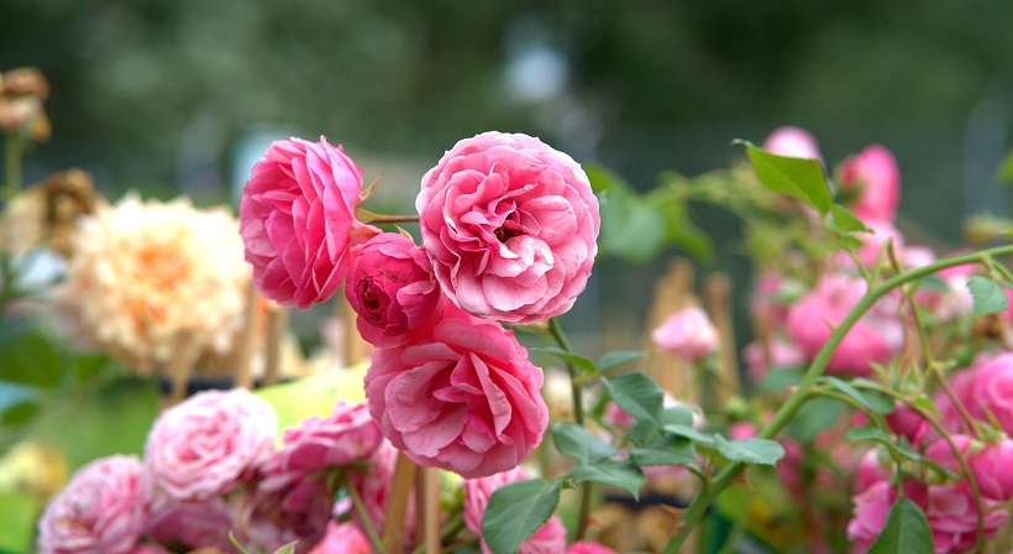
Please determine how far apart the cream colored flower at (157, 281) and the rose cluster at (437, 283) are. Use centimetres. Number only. 43.9
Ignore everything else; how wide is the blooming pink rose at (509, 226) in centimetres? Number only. 6.6
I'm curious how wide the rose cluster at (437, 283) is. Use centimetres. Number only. 13.0
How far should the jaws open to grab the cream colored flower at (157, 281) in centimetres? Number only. 10.6
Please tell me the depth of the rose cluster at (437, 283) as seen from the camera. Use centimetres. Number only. 65.4
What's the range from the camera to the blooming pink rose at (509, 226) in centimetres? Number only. 64.2
